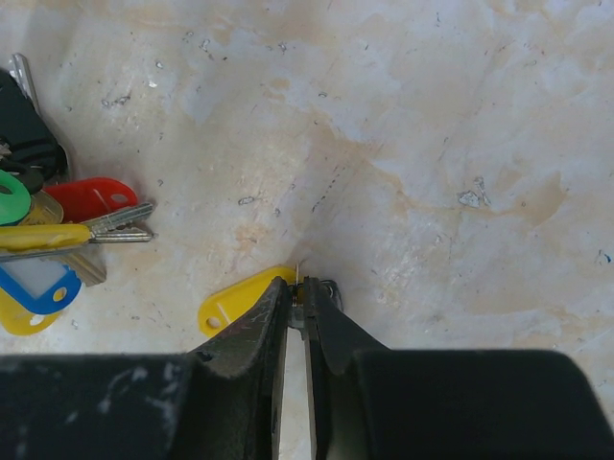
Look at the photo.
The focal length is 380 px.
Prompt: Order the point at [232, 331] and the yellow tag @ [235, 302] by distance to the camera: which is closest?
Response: point at [232, 331]

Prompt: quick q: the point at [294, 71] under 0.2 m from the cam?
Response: yes

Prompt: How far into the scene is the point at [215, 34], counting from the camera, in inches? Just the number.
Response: 5.3

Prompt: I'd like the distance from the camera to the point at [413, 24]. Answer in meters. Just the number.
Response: 0.131

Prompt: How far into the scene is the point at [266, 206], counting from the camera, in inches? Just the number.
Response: 5.8

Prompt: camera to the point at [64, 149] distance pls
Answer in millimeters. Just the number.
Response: 147

